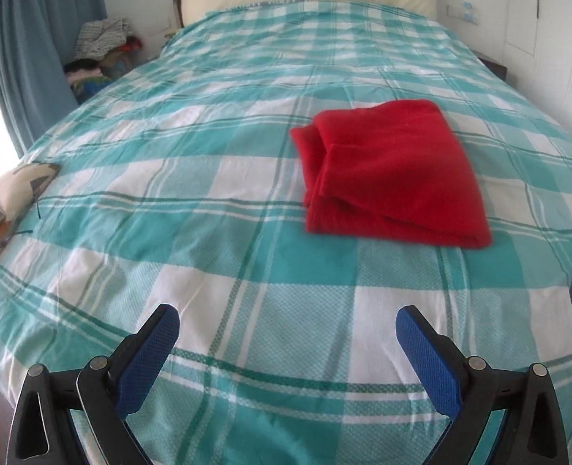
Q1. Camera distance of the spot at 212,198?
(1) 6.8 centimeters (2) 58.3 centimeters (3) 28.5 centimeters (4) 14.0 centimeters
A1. (3) 28.5 centimeters

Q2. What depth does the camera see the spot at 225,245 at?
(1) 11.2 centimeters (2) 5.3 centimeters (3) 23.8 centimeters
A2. (3) 23.8 centimeters

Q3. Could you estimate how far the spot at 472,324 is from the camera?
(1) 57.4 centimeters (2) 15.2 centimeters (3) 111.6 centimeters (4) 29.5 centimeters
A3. (2) 15.2 centimeters

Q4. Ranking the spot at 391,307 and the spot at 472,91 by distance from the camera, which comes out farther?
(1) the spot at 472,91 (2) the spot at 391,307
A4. (1) the spot at 472,91

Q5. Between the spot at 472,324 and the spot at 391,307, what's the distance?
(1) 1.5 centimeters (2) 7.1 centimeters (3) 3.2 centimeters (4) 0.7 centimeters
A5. (2) 7.1 centimeters

